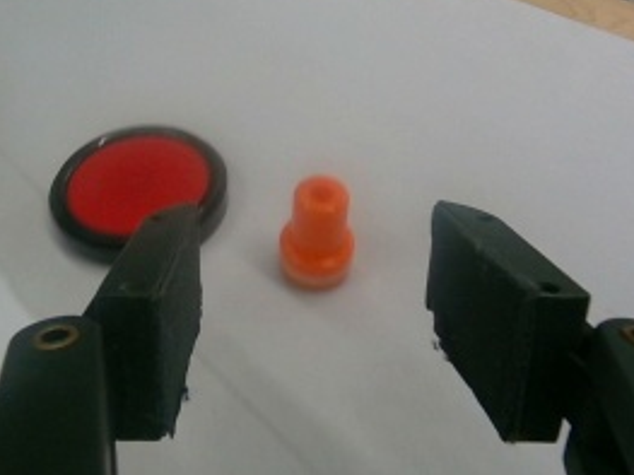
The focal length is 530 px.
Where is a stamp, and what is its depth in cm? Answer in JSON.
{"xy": [314, 230], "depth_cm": 16.9}
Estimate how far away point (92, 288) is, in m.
0.187
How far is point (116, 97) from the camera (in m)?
0.266
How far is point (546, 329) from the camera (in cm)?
7.0
